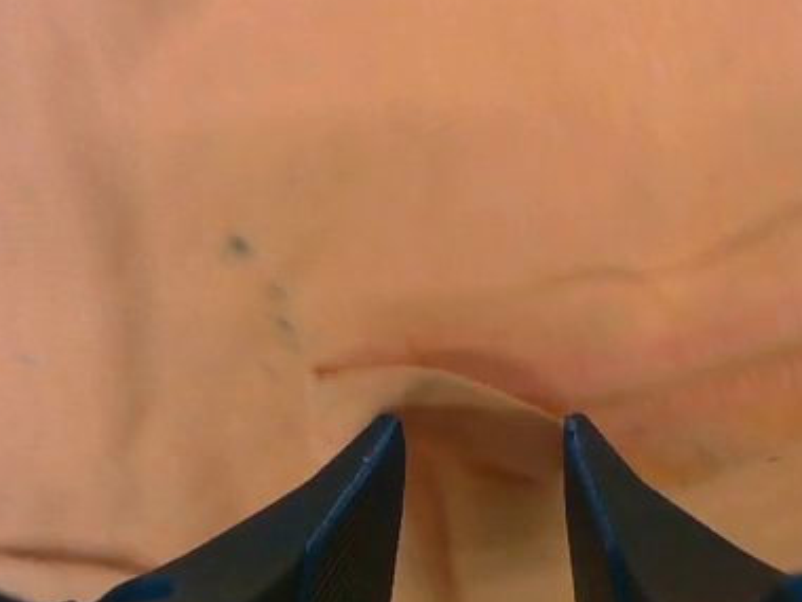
Q: Verify: TCP axis passes within 4 centimeters of the pinched orange cloth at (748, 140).
A: no
Q: Tool tip moves 11 centimeters along its heading. Still short of the pinched orange cloth afterwards?
A: no
